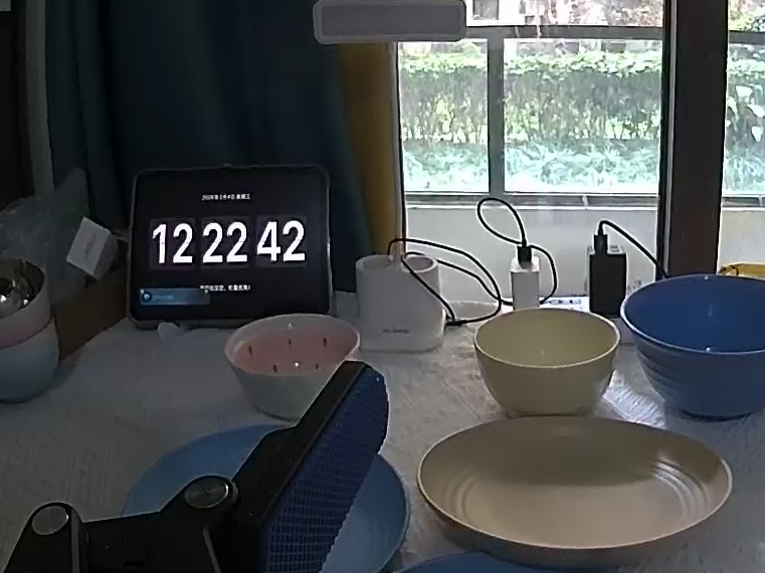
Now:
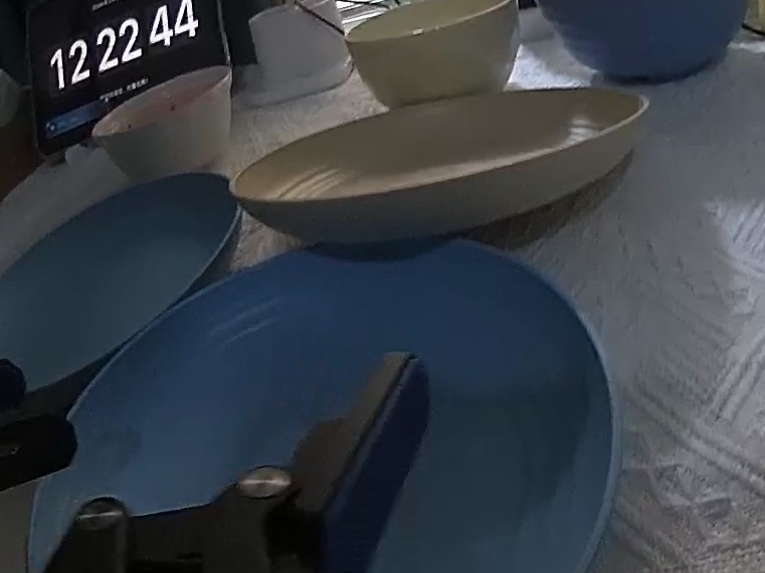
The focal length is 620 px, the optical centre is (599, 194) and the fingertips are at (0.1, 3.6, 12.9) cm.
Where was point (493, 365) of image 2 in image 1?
out of view
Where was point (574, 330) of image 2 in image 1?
out of view
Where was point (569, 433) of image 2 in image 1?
out of view
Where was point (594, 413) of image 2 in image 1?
out of view
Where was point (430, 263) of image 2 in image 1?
out of view
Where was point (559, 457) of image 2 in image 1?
out of view
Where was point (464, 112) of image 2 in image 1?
[579, 440]
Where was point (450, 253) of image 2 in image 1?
out of view
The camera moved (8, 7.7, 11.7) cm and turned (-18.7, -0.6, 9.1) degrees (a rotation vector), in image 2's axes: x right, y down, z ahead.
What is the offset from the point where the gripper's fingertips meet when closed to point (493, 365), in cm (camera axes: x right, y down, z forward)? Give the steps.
Same point in image 1: out of view, so can't triangulate
Depth by eye ≈ 18.5 cm
Right of the camera ≈ -3.3 cm
Down from the camera ≈ 5.3 cm
From the fingertips = (right, down, depth) − fingertips = (-3.3, 5.3, 18.5) − (0.1, 3.6, 12.9) = (-3.4, 1.7, 5.6) cm
Between the fingers? no
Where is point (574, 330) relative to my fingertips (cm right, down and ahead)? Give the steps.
Same point in image 1: out of view, so can't triangulate
Depth by eye ≈ 17.1 cm
Right of the camera = (x − centre x) × depth / focal length = (574 − 599) × 17.1 / 620 = -0.7 cm
Down from the camera = (y − centre y) × depth / focal length = (330 − 194) × 17.1 / 620 = 3.8 cm
From the fingertips = (right, down, depth) − fingertips = (-0.7, 3.8, 17.1) − (0.1, 3.6, 12.9) = (-0.8, 0.2, 4.2) cm
Between the fingers? no
